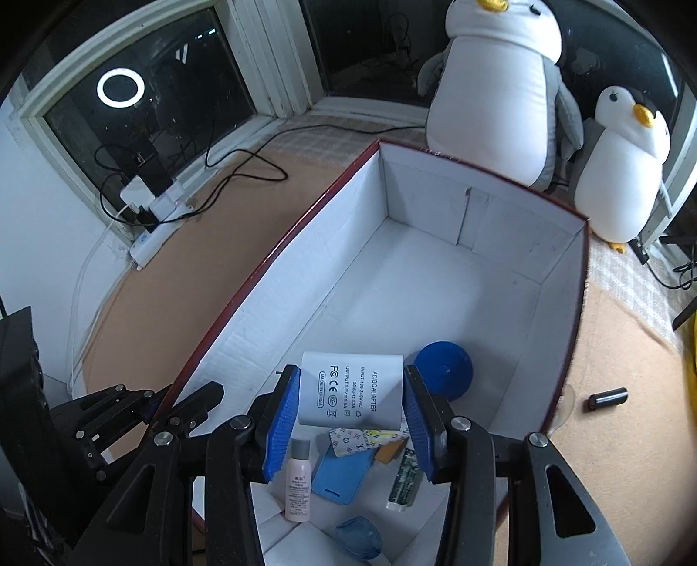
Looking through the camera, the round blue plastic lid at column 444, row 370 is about 0.20 metres away.
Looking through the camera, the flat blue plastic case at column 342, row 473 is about 0.18 metres away.
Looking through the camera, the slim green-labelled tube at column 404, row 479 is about 0.17 metres away.
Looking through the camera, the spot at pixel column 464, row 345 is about 0.22 metres away.
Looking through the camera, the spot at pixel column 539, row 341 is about 0.17 metres away.
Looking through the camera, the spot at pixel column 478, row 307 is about 0.23 metres away.
